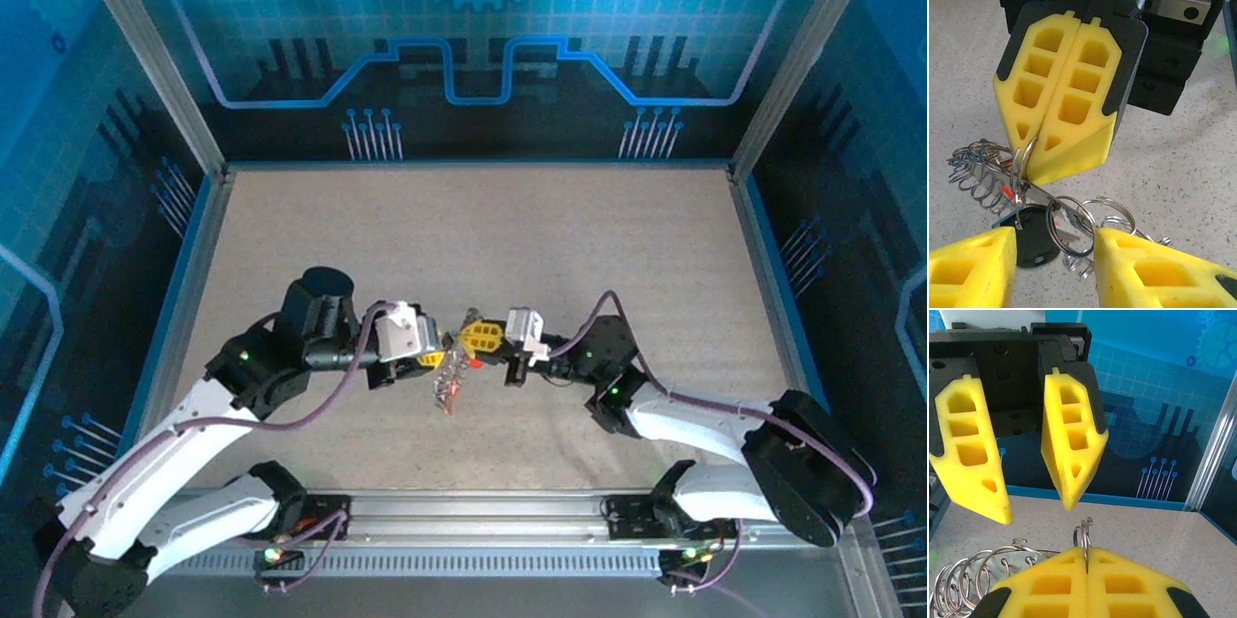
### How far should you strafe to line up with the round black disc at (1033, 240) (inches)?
Left by 0.3 inches.

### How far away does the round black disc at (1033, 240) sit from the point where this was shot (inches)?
Approximately 4.6 inches.

